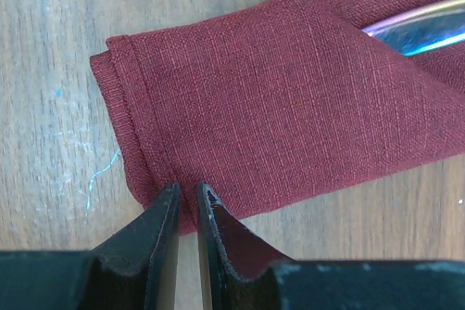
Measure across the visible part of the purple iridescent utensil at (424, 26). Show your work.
True size ≈ 1.9 cm
Edge pixels: (419, 7), (430, 49)
Size in pixels = √((430 - 419)² + (49 - 7)²) = 43 px
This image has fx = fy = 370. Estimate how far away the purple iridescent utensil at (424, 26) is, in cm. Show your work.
Depth = focal length · true size / size in pixels = 370 · 1.9 / 43 = 16.3 cm
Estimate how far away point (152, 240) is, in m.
0.088
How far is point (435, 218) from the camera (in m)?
0.188
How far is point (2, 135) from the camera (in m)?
0.162
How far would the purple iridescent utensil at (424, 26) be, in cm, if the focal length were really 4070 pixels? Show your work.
Depth = focal length · true size / size in pixels = 4070 · 1.9 / 43 = 179.8 cm
